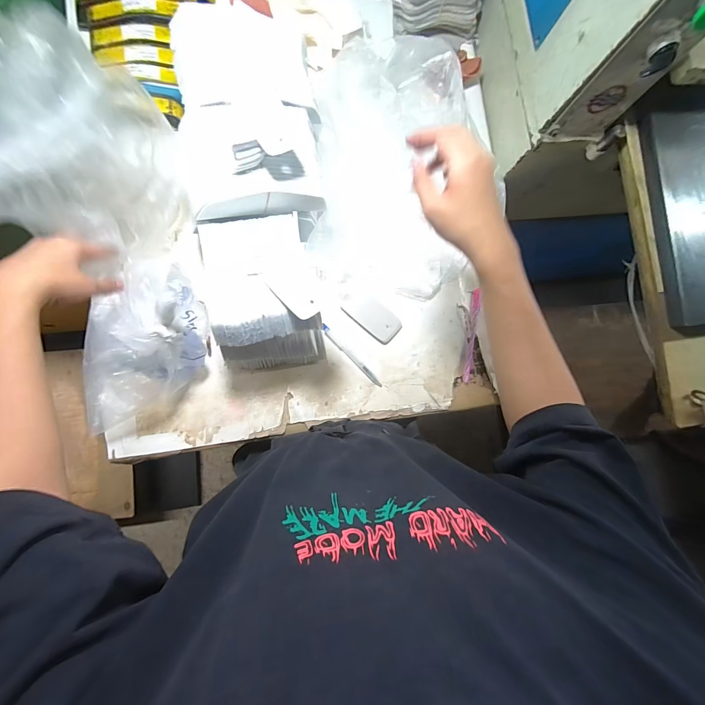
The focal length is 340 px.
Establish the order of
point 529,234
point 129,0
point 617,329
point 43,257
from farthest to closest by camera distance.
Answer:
point 617,329 > point 529,234 > point 129,0 > point 43,257

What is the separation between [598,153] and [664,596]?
607 mm

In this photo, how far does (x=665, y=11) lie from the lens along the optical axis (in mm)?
356

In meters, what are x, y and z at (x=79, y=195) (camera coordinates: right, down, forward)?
(-0.389, -0.224, 0.483)

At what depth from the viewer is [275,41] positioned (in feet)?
1.622

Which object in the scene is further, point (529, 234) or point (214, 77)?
point (529, 234)

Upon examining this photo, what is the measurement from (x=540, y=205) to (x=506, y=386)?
41.86 inches

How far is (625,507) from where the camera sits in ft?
0.922

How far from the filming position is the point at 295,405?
0.561 m

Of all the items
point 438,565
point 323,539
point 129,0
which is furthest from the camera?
point 129,0

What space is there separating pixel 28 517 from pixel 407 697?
0.997 ft

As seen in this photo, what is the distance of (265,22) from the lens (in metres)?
0.496

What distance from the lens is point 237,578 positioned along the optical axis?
24.9cm

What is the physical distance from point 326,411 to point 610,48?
59.5 centimetres

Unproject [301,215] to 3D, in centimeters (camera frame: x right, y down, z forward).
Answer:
(-7.7, -20.3, 50.5)

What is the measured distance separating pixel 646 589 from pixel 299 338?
0.409 meters

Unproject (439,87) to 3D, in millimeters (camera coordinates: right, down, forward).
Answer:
(142, -433, 557)

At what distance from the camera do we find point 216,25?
0.470 meters

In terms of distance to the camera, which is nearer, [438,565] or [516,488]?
[438,565]

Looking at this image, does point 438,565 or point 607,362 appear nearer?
point 438,565

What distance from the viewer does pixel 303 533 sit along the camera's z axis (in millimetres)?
268

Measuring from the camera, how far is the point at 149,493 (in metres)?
1.286

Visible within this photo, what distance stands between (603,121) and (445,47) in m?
0.263
